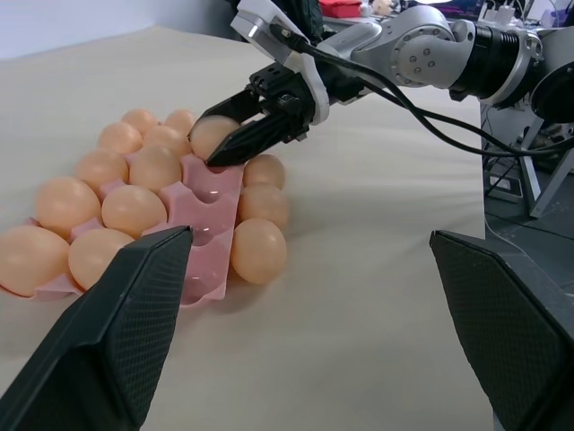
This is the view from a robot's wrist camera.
The spot at pixel (398, 32) is at a depth of 0.281 m.
Given the spot at pixel (484, 88) and the spot at pixel (279, 237), the farther one from the lens is the spot at pixel (484, 88).
The distance between the camera and the spot at pixel (20, 267) comes out to 0.209 m.
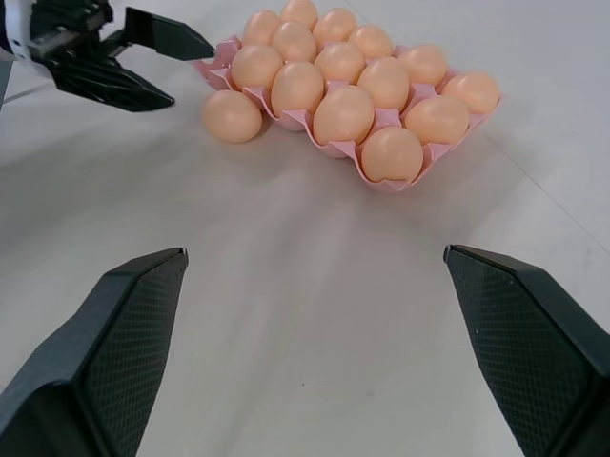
The spot at pixel (246, 200) is at a depth of 0.267 m.
Given the spot at pixel (474, 268) and the spot at pixel (407, 157), the farther one from the lens is the spot at pixel (407, 157).
The distance between the camera and the spot at pixel (445, 216) comes out to 0.249 m.
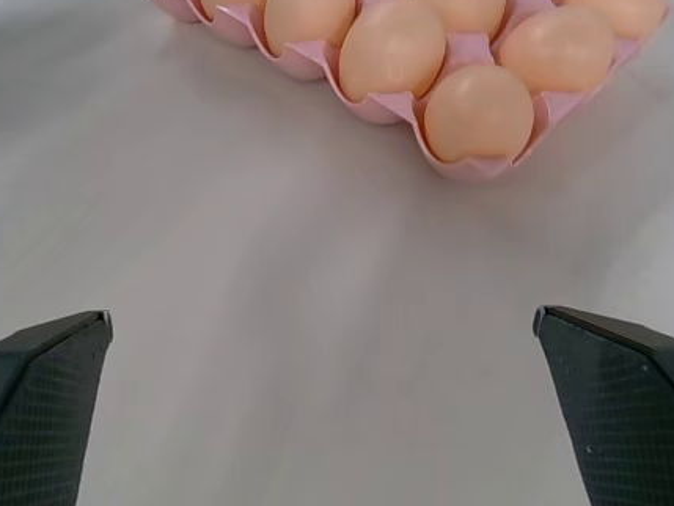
The spot at pixel (670, 462) is at a depth of 0.070 m.
Given the spot at pixel (293, 55) and the spot at pixel (358, 403), the farther one from the lens is the spot at pixel (293, 55).
The distance between the camera and the spot at pixel (638, 288) comes out to 0.226 m.
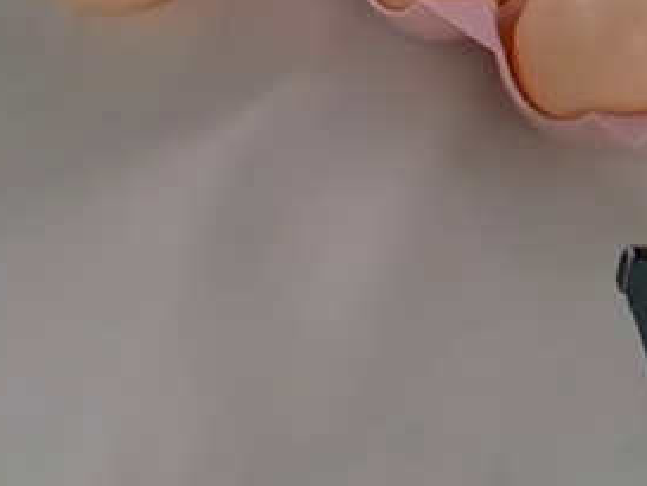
The spot at pixel (200, 342) is at a depth of 0.207 m.
The distance between the camera and the spot at pixel (247, 472) comes out to 0.189 m.
